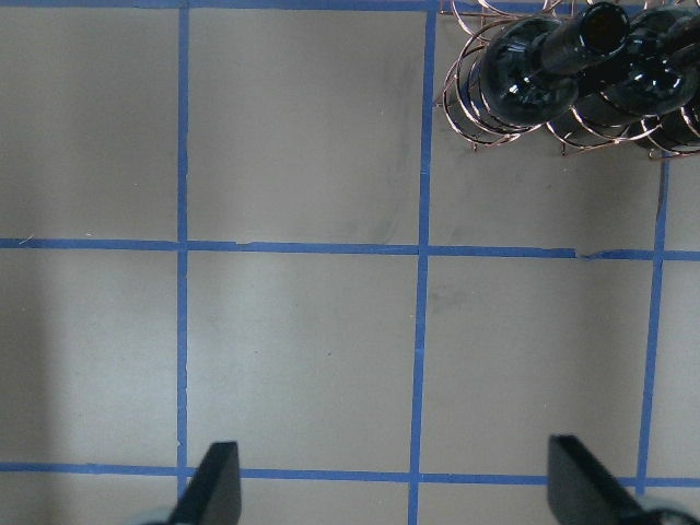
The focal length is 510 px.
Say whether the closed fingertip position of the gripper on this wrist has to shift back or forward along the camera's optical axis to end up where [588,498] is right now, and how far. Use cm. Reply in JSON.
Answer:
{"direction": "back", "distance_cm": 4.0}

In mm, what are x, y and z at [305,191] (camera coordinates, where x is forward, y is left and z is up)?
(508, 51, 68)

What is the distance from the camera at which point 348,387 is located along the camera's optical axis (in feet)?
1.72

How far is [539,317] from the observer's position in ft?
1.69

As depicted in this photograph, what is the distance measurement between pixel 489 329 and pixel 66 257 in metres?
0.44

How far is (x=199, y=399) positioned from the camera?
0.53m

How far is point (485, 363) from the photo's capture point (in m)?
0.52

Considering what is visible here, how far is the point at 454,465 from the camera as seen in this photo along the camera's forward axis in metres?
0.53

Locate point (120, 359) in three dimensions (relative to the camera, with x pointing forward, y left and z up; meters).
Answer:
(0.524, 0.245, -0.104)

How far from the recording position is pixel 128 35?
497mm

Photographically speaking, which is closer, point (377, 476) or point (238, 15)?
point (238, 15)

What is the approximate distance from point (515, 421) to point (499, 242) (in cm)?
18.8

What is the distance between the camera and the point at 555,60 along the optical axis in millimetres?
288

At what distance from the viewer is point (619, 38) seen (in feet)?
0.81

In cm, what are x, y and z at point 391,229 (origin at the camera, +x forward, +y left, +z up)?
(51.0, -3.5, 3.0)

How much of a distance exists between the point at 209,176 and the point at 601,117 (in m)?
0.36

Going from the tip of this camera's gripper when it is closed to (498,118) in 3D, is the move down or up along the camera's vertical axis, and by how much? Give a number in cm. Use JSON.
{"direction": "up", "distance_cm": 16.2}

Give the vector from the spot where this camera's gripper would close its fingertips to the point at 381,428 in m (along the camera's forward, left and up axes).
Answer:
(0.368, -0.015, -0.116)

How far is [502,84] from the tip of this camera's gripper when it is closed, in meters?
0.26

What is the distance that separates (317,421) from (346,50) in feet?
1.24

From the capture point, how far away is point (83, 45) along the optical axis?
0.50 m

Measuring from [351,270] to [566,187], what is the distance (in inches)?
9.06

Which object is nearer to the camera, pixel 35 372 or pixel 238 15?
pixel 238 15

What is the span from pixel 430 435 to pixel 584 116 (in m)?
0.34

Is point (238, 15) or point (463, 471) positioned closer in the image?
point (238, 15)
